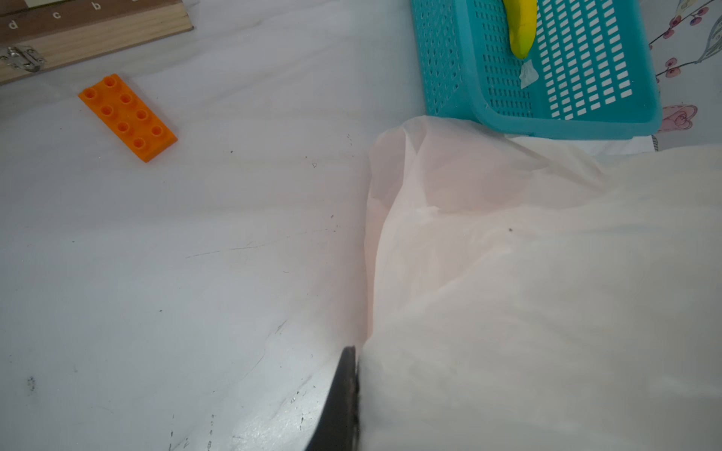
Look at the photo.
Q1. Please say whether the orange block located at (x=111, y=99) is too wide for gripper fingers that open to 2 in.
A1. no

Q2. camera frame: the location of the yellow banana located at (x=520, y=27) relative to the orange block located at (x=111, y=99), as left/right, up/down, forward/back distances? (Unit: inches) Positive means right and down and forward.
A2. [+16.4, -5.9, +5.4]

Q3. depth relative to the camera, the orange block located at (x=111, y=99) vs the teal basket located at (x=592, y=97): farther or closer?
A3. closer

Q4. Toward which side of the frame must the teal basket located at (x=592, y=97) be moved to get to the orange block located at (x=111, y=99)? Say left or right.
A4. left

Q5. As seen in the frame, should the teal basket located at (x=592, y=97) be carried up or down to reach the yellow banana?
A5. up

